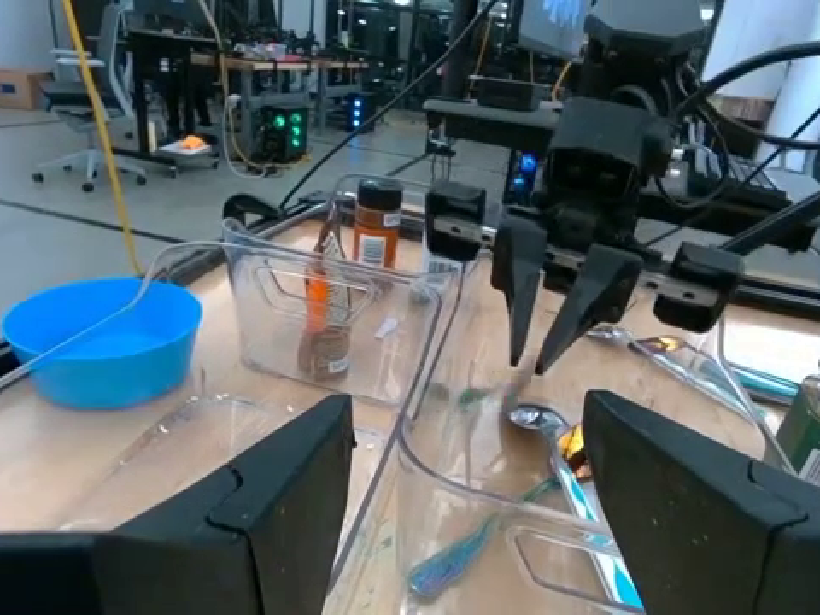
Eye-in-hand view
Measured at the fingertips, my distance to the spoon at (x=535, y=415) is 30.2 centimetres.
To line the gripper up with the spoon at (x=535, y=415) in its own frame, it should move 7.7 centimetres to the right and 14.9 centimetres down.
